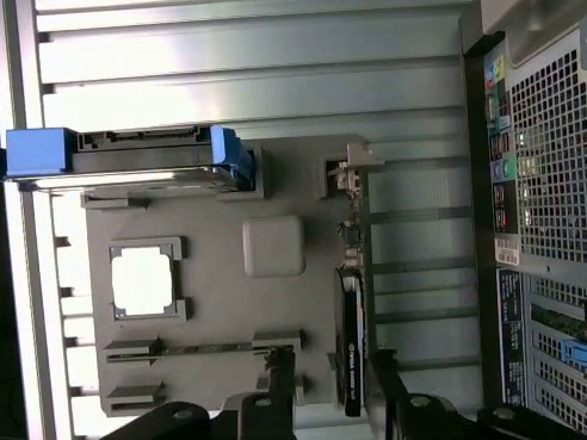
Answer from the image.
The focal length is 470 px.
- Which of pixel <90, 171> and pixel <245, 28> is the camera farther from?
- Pixel <245, 28>.
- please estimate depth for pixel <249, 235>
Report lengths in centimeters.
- ~22.3 cm.
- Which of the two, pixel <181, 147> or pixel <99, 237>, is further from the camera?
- Pixel <99, 237>.
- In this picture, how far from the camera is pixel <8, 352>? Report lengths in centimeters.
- ~122.3 cm.
